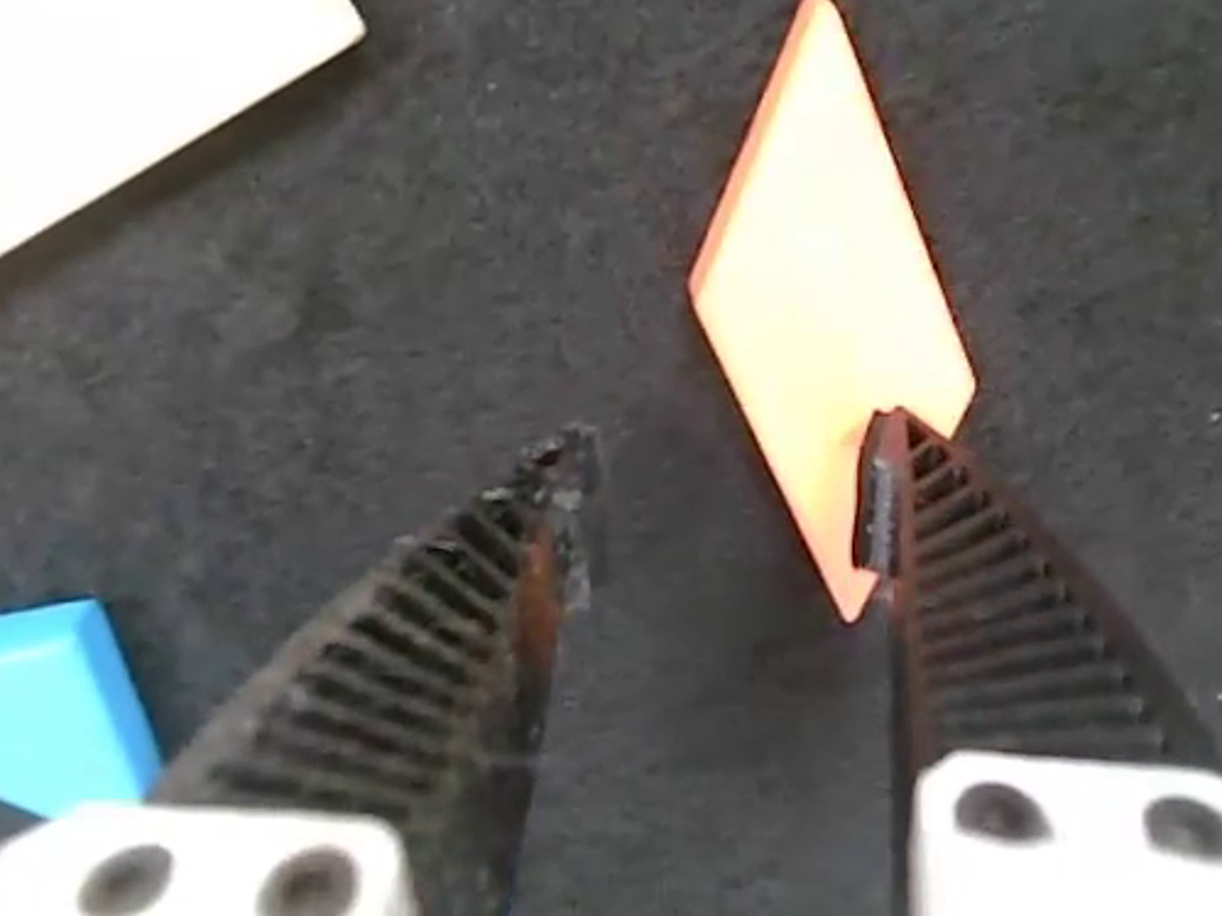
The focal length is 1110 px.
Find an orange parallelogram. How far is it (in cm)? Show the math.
Position in the image: (831, 292)
Opposite edges: (713, 350), (933, 268)
Apparent span = sqrt((933 - 713)**2 + (350 - 268)**2) = 235 px
Actual span ~ 2.9 cm
Depth = focal length * actual span / apparent span = 1110 * 2.9 / 235 = 13.7 cm
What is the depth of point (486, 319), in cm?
12.8
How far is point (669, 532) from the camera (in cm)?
14.3
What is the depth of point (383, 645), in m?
0.094
